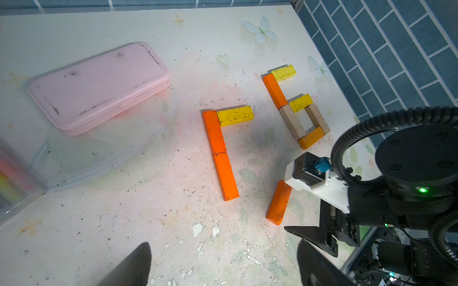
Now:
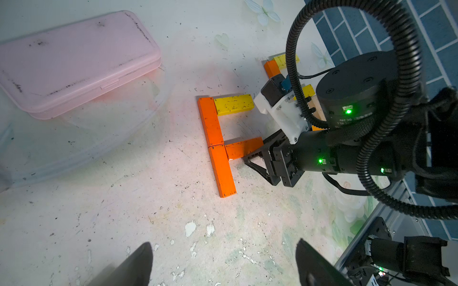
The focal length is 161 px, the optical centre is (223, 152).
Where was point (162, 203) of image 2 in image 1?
[171, 206]
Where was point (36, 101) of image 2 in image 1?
[69, 120]
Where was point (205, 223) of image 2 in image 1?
[211, 225]
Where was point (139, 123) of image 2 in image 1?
[151, 135]
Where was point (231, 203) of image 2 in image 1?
[234, 206]
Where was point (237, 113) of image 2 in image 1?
[238, 123]
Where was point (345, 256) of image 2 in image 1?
[351, 260]
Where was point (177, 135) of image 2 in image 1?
[184, 145]
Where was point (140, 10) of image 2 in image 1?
[152, 39]
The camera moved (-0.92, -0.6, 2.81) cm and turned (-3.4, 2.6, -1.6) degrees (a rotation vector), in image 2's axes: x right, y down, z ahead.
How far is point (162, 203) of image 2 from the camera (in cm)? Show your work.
Same point in image 1: (171, 206)
Lens distortion: small
Without the rotation = (171, 206) rotated by (3.4, -2.6, 1.6) degrees = (162, 195)
Disparity in y = 195 − 203 = -8 px, too small to triangulate
Depth ≈ 25.3 cm
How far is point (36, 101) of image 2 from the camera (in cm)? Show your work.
Same point in image 1: (69, 120)
Lens distortion: small
Without the rotation = (69, 120) rotated by (3.4, -2.6, 1.6) degrees = (53, 103)
Disparity in x = 53 − 36 = 17 px
Pixels from centre = 53 − 223 = -170 px
Depth = (focal length × move right − pixels from centre × move ahead) ÷ disparity = (161 × (-0.92) − (-170) × 2.81) ÷ 17 = (-148.12 − (-477.7)) ÷ 17 = 329.58 ÷ 17 = 19.4 cm
